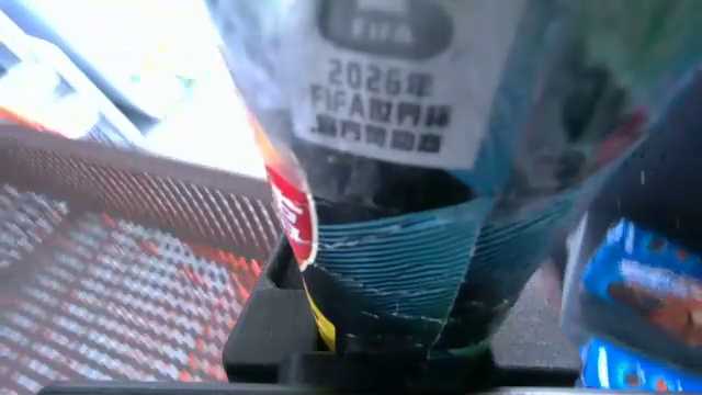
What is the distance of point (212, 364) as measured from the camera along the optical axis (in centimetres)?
25.2

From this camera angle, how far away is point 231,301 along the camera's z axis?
10.82 inches

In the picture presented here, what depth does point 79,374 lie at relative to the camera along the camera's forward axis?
26.3cm

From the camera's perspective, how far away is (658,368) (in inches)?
15.78

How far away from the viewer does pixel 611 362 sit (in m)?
0.402

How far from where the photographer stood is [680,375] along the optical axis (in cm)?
39.4

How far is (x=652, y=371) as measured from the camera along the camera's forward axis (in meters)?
0.396

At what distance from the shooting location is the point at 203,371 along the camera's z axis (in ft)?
0.823
